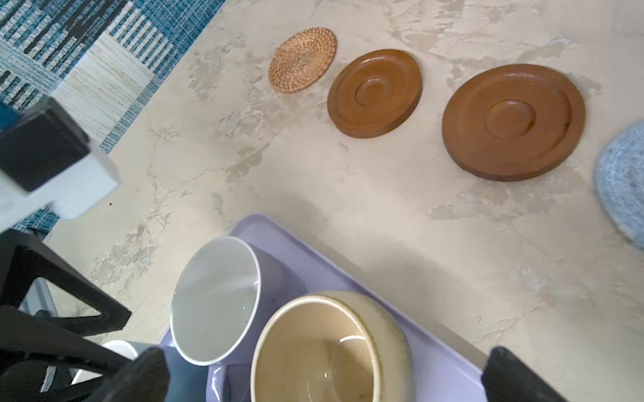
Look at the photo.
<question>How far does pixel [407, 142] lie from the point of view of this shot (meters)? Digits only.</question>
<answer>0.331</answer>
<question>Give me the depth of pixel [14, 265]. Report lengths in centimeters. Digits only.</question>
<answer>19.0</answer>
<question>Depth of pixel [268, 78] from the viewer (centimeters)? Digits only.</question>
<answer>46.7</answer>
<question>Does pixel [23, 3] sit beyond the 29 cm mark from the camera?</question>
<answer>yes</answer>
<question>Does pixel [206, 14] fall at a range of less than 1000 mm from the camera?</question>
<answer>yes</answer>
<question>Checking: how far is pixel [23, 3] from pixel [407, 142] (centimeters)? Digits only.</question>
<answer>62.0</answer>
